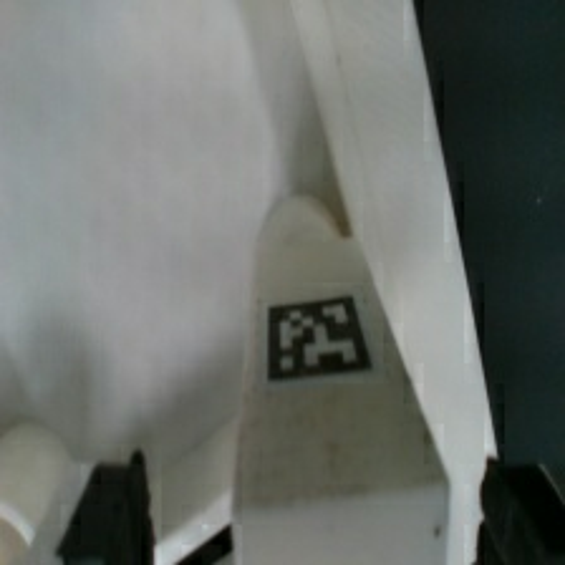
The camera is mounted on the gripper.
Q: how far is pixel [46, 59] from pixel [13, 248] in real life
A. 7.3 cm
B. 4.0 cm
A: B
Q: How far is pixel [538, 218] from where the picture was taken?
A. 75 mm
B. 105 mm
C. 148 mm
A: C
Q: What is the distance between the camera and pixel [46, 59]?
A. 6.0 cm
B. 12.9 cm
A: B
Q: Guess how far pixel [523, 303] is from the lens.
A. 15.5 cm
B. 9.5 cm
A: A
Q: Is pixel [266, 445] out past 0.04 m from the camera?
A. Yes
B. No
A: A
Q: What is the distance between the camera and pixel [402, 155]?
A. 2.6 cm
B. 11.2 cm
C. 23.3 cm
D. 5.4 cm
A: B
